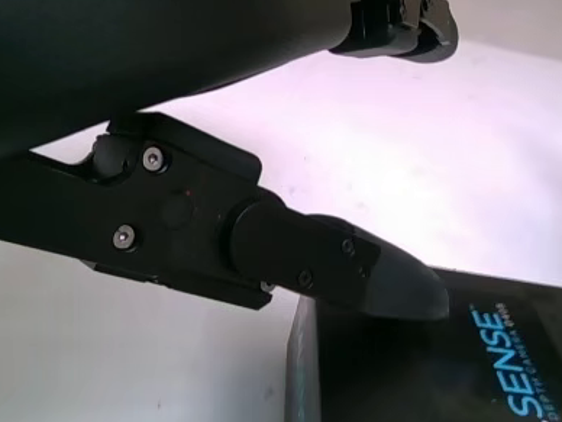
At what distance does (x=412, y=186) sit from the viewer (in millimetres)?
275

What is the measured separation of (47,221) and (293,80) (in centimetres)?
25.5

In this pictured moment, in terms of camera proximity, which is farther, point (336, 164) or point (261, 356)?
point (336, 164)

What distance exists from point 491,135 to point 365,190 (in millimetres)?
118

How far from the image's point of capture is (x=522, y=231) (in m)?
0.27

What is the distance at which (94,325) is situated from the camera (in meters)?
0.18

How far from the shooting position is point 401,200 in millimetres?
264

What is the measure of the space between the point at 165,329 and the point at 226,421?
0.115 ft

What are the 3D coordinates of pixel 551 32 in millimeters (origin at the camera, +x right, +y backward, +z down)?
(219, -441, -144)

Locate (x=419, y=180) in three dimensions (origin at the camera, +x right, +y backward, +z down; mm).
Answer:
(69, -281, -15)

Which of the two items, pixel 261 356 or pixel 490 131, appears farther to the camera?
pixel 490 131

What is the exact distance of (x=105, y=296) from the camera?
0.18m

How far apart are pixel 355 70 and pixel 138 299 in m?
0.22

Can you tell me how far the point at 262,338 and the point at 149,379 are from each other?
0.125ft

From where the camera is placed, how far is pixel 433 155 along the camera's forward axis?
301mm

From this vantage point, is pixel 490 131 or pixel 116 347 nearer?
pixel 116 347

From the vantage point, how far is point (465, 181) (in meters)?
0.29

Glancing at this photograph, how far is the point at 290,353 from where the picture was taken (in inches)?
6.95

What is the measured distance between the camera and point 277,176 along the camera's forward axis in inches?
10.01

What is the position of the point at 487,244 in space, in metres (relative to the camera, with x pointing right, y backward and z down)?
(0.094, -0.255, 0.015)
